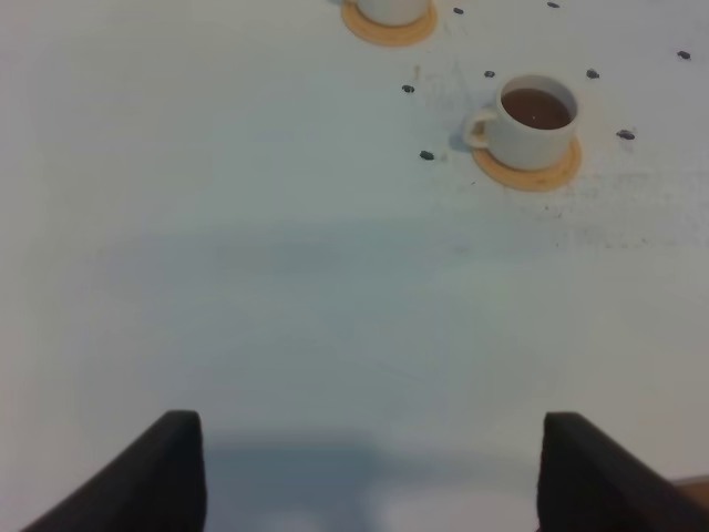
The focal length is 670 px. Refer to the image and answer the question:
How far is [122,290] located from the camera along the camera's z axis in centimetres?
36.7

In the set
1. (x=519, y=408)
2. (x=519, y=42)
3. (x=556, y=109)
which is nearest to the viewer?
(x=519, y=408)

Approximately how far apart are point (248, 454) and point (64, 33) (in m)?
0.328

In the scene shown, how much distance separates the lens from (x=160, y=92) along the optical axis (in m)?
0.448

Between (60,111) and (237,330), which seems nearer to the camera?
(237,330)

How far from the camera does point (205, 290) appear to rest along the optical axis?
1.213 feet

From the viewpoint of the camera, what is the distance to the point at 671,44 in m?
0.510

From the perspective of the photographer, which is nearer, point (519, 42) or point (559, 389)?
point (559, 389)

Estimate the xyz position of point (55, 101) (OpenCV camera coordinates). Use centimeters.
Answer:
(-19.1, -10.3, 43.7)

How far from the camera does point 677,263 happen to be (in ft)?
1.312

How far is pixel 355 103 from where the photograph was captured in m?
0.455

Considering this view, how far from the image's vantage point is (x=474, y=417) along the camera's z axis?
13.39 inches

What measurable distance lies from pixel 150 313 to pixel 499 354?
0.187 meters

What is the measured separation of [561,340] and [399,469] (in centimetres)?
11.5

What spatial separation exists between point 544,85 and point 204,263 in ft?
0.770

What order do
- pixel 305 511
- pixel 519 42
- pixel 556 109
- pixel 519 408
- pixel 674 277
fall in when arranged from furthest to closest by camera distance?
pixel 519 42 > pixel 556 109 > pixel 674 277 > pixel 519 408 > pixel 305 511

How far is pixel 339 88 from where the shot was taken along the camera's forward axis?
46.2 cm

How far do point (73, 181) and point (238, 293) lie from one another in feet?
0.415

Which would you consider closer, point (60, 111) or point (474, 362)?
point (474, 362)

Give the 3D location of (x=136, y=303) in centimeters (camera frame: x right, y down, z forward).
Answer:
(-11.6, 2.2, 36.3)

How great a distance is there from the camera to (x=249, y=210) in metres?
0.401

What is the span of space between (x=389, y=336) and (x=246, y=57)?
0.765 feet

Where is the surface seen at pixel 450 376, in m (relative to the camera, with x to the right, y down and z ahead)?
(0.050, 0.059, 0.352)
